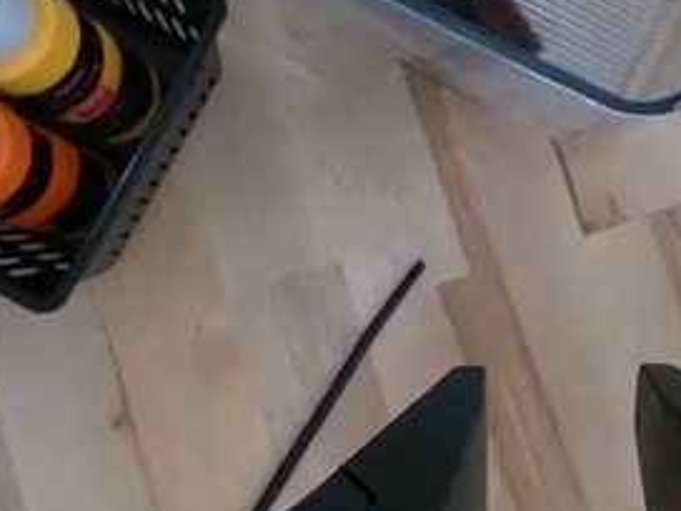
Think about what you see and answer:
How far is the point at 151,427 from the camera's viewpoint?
31.4cm

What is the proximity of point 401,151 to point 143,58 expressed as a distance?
95mm

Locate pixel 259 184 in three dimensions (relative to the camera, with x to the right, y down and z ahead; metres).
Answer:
(-0.028, -0.026, 0.314)

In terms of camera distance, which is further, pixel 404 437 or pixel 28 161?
pixel 28 161

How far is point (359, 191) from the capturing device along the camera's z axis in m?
0.31

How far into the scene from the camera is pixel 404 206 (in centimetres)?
30.4

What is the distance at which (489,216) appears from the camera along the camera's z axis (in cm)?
29.8

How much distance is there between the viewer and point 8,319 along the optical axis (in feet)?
1.07

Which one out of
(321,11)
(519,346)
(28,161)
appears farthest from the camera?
(321,11)

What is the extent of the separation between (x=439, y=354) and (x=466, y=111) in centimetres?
9.1

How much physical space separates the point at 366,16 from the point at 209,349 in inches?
5.39

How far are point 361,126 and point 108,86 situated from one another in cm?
8.6

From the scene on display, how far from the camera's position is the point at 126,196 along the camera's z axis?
0.27m

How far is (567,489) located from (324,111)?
166mm

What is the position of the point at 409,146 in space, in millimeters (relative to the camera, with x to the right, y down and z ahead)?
(26, -40, 306)

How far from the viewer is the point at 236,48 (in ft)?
1.05

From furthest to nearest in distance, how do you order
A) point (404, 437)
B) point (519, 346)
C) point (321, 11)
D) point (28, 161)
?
1. point (321, 11)
2. point (519, 346)
3. point (28, 161)
4. point (404, 437)

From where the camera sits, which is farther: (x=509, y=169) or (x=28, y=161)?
(x=509, y=169)

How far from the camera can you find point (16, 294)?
0.27 metres

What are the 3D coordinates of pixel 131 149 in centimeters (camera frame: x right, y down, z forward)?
(-7.1, -3.7, 30.8)

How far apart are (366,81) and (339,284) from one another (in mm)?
76

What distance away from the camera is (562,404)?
0.945 feet
